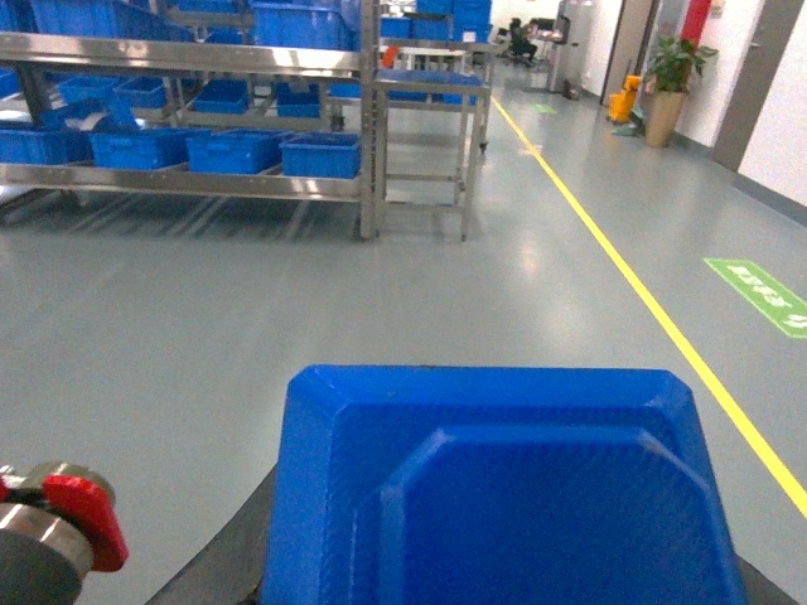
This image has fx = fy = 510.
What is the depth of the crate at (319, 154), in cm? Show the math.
Physical span ≈ 35.8 cm
Endpoints: (282, 153), (359, 156)
Span in the image = √((359 - 282)² + (156 - 153)²) = 77 px
Depth = focal length · physical span / span in the image = 510 · 35.8 / 77 = 237.1 cm
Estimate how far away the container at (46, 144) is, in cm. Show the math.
Physical span ≈ 14.6 cm
Endpoints: (46, 131), (46, 164)
Span in the image = 164 - 131 = 33 px
Depth = focal length · physical span / span in the image = 510 · 14.6 / 33 = 225.6 cm
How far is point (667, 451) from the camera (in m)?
0.060
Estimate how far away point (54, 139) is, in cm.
236.6
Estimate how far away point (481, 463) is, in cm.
5.8
